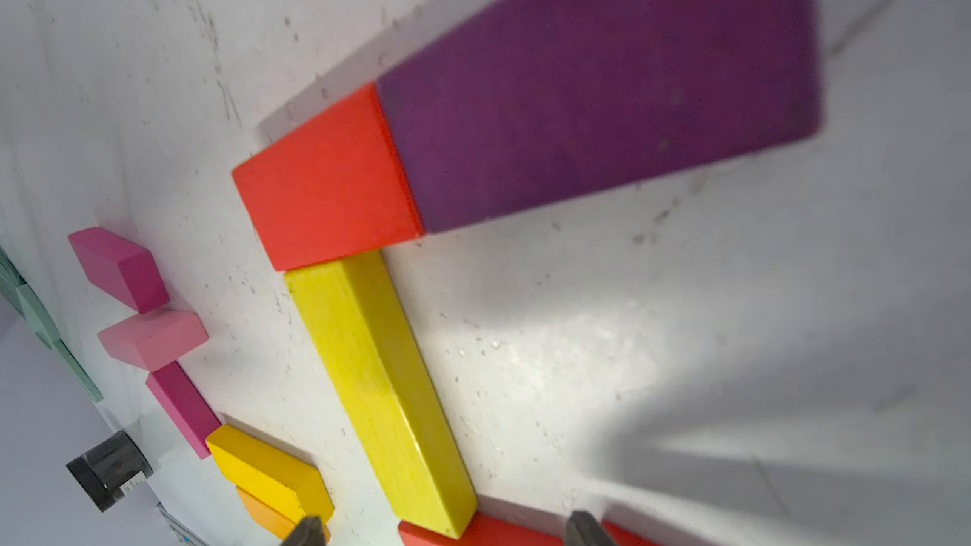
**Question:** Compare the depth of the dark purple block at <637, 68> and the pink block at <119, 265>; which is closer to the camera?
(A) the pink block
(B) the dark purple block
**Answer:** B

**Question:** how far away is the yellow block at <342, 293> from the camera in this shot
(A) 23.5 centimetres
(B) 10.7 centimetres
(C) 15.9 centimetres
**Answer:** B

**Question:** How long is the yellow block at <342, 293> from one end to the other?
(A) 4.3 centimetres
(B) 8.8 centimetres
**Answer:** B

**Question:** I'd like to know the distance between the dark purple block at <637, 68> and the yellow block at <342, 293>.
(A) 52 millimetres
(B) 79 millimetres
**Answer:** B

